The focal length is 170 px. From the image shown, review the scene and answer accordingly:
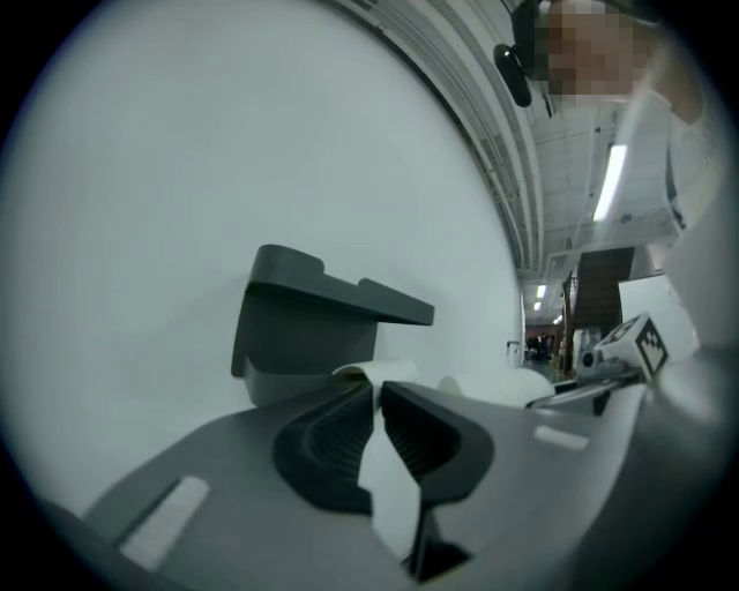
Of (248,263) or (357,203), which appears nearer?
(248,263)

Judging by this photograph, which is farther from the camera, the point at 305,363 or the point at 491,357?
the point at 491,357

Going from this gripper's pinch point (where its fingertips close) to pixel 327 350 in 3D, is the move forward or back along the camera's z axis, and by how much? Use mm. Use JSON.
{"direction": "forward", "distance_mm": 81}

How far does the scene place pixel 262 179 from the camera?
153 mm

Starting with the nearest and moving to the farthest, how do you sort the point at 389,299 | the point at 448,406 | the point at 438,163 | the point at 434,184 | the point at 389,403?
the point at 448,406
the point at 389,403
the point at 389,299
the point at 434,184
the point at 438,163

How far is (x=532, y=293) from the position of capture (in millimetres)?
3263

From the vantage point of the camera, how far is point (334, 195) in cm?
21.5

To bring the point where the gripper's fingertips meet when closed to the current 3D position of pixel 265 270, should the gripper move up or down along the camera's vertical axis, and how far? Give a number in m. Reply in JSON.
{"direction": "up", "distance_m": 0.066}

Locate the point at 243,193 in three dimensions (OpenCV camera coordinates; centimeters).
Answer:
(-13.3, -10.6, 14.0)

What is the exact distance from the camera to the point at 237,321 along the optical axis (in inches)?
5.30

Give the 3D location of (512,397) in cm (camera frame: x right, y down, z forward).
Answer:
(12.2, 8.9, 11.4)

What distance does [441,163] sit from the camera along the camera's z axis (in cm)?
51.7

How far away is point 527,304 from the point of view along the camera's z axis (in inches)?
148.36

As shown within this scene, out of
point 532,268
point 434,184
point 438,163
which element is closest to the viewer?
point 434,184

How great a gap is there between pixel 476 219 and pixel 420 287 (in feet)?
2.220

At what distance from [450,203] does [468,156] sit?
3.106 ft

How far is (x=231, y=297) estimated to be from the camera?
0.436 feet

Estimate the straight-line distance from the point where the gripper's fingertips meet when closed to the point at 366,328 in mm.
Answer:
123

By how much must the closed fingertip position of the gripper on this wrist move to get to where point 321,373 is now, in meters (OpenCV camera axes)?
(-0.065, 0.035, 0.074)

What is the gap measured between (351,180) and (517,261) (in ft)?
11.378

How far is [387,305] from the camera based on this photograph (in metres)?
0.128

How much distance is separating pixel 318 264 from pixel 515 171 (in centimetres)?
189.6

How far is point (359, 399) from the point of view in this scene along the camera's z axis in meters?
0.087

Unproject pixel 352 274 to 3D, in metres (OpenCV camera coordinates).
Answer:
(-0.025, -0.028, 0.226)

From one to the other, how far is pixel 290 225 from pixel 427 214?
1.069ft

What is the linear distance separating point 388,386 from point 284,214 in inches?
7.63

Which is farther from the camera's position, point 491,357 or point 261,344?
point 491,357
